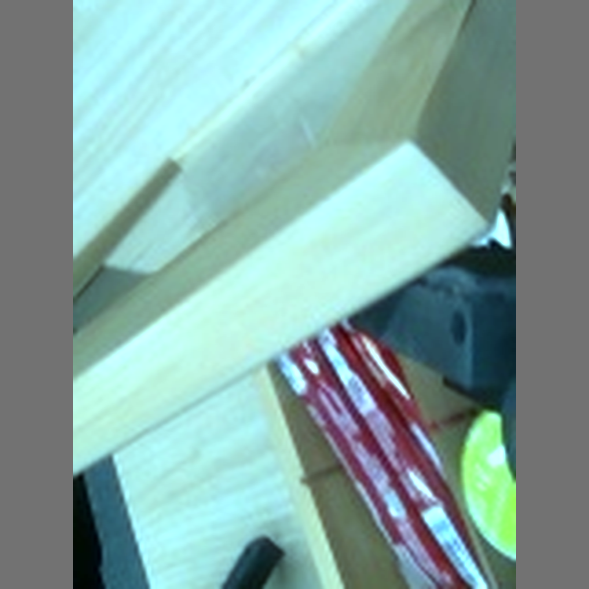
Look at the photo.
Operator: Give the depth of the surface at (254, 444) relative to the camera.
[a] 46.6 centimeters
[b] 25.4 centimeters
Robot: a
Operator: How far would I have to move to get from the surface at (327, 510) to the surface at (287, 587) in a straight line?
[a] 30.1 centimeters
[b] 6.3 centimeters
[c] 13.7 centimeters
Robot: c
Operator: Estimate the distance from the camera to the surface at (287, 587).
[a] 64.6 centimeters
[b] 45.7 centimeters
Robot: b
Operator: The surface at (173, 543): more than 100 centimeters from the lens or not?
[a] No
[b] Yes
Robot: a
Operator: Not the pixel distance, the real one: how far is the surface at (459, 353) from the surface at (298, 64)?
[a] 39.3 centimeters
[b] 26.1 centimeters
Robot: b
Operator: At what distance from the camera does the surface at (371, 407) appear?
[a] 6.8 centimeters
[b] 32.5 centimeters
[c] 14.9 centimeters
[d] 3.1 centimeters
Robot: b
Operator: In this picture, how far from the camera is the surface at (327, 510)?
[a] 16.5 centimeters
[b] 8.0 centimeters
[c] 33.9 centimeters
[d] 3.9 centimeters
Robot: c
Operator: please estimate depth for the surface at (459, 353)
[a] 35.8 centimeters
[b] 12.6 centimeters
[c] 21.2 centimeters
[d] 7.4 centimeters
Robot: d
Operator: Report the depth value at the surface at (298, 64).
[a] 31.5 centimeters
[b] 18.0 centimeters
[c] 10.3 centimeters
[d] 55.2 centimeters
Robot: a
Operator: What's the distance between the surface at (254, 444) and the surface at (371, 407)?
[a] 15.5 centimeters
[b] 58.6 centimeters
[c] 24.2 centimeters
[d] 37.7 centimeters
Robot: a
